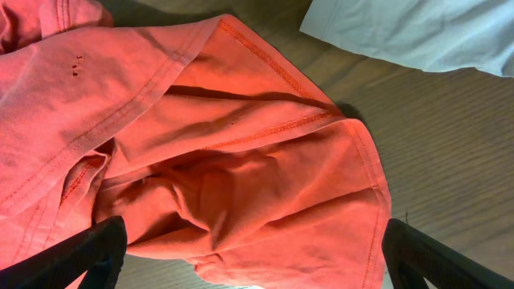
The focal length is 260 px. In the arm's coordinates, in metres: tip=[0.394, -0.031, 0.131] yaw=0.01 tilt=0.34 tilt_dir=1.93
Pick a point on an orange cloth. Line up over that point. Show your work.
Orange cloth: pixel (170, 129)
Where the gripper would land: (273, 169)
Gap right in the image ≈ -0.080 m
Gap up in the image ≈ 0.034 m
Image right, in the arm's axes = (cos(yaw), sin(yaw)) = (cos(0.01), sin(0.01)) = (1.000, 0.010)
Image up, in the arm's axes = (-sin(yaw), cos(yaw)) = (-0.010, 1.000)
Move = gap right × image right + gap up × image up = -0.080 × (1.000, 0.010) + 0.034 × (-0.010, 1.000) = (-0.080, 0.033) m
New position = tip + move = (0.394, -0.031) + (-0.080, 0.033) = (0.314, 0.002) m
Distance to move = √((-0.080)² + 0.033²) = 0.087 m
Lined up to begin with (within 0.02 m)? 0.087 ≥ 0.02, so no
